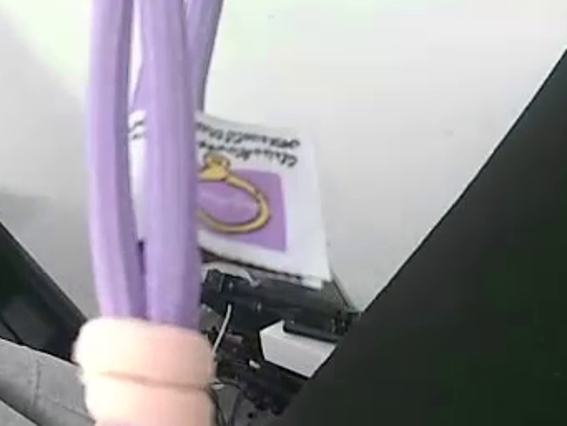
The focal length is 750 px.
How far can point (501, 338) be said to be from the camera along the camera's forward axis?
1.719 feet

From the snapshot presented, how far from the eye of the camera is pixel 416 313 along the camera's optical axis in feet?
1.886

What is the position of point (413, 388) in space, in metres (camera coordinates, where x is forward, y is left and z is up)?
(0.530, -0.089, -0.122)

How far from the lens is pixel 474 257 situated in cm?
58.9

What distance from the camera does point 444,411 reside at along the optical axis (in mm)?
504

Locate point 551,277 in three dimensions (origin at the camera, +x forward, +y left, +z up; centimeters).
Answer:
(54.0, -18.1, -4.5)

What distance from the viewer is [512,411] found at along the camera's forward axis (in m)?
0.480

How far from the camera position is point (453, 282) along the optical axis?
1.904ft

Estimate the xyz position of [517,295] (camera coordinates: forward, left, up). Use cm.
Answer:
(54.3, -16.1, -5.8)

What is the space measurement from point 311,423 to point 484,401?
12.3 cm

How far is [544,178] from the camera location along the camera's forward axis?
24.10 inches

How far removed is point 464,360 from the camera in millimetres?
526

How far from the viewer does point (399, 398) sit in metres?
0.529
